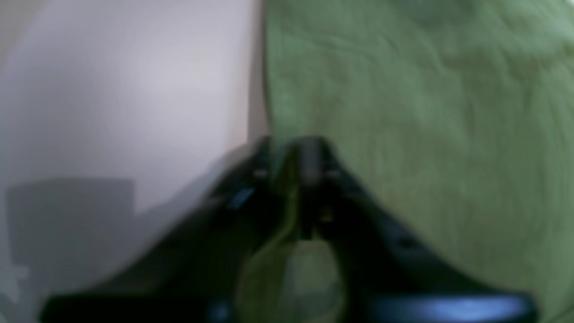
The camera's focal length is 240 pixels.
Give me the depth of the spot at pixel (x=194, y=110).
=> 10.8 centimeters
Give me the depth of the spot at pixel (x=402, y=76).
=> 12.5 centimeters
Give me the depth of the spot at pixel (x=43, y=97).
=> 9.7 centimeters
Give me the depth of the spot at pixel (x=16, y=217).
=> 9.8 centimeters
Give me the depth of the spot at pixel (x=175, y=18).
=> 10.5 centimeters
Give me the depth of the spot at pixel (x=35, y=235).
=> 10.0 centimeters
